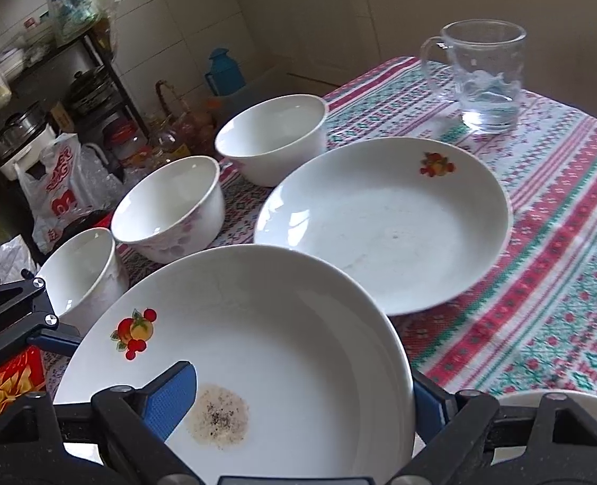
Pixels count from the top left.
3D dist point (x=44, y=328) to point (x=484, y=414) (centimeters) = 21.5
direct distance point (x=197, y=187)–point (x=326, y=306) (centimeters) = 25.1
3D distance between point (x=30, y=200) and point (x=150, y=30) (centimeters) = 90.8
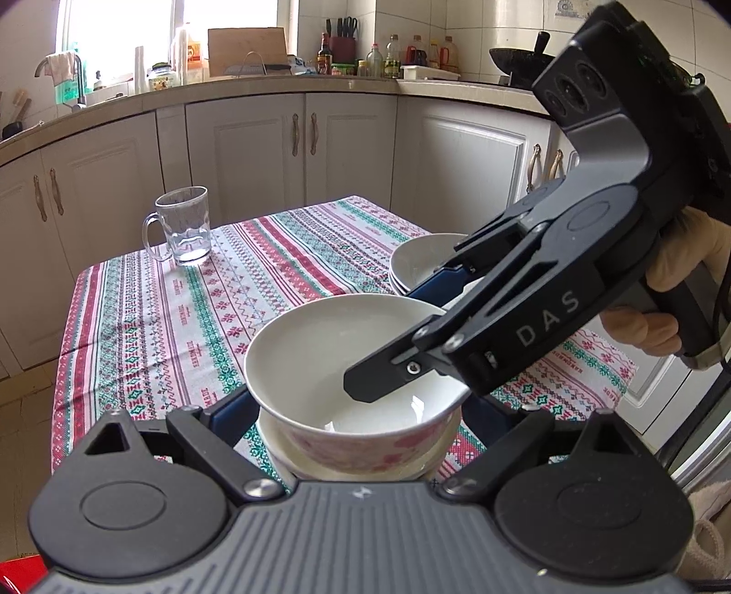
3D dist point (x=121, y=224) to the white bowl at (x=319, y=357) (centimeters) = 97.0
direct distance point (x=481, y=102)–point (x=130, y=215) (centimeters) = 108.4
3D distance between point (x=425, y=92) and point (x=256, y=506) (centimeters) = 117.5
